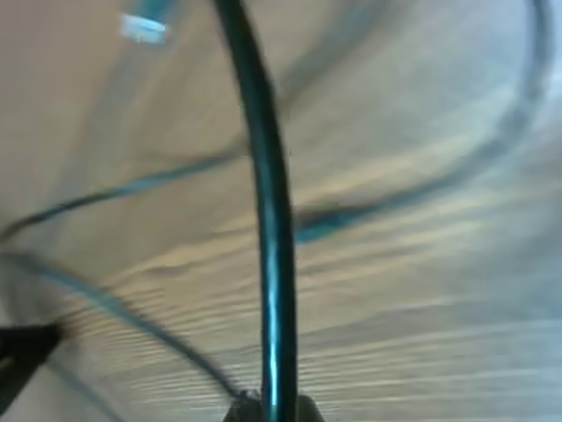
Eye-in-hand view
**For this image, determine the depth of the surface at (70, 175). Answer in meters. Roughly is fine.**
0.37 m

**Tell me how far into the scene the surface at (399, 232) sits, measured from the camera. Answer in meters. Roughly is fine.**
0.23 m

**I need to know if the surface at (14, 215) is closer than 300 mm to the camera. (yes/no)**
No

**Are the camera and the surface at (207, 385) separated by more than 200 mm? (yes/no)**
Yes

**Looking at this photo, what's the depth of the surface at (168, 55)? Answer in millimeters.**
280 mm

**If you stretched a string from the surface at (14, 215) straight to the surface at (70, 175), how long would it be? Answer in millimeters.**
110 mm

